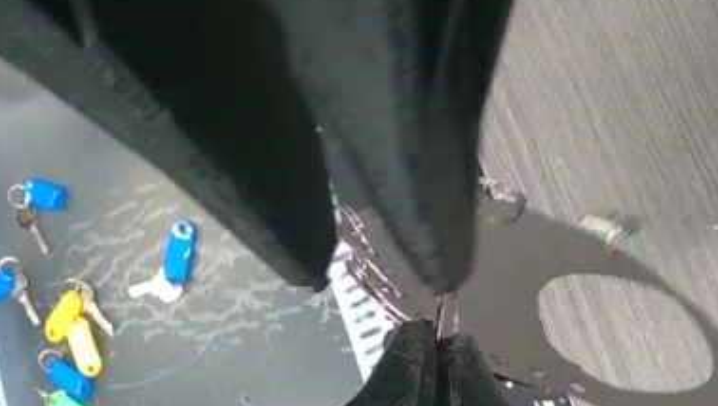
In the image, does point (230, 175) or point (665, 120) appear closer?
point (230, 175)

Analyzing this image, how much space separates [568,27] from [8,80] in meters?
0.496

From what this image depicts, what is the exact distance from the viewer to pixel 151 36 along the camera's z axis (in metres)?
0.109

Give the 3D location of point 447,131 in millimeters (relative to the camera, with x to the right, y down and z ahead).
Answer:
(13, -11, 122)

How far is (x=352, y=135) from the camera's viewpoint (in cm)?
11.0

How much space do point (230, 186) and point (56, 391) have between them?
62.3 centimetres

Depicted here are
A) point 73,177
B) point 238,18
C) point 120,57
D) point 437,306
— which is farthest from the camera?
point 73,177

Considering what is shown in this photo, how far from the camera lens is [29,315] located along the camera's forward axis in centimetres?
71.2

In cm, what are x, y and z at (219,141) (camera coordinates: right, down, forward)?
(-2.0, -0.9, 12.3)

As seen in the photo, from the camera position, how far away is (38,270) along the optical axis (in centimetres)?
70.9

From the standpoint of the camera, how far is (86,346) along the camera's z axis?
0.669 metres

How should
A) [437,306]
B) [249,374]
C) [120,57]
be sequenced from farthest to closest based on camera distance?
[249,374], [437,306], [120,57]

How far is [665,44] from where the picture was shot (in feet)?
1.517

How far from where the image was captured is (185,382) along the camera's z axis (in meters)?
0.620

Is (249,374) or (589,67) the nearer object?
(589,67)

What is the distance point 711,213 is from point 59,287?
510mm

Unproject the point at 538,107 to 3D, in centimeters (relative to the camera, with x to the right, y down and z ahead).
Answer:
(11.1, -5.9, 49.9)

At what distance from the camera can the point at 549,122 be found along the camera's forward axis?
495 millimetres

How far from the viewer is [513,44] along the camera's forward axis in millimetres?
511

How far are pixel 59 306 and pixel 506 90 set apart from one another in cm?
40.4

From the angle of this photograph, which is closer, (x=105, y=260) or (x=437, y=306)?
(x=437, y=306)

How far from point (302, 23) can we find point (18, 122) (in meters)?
0.703

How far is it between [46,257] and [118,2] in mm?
647
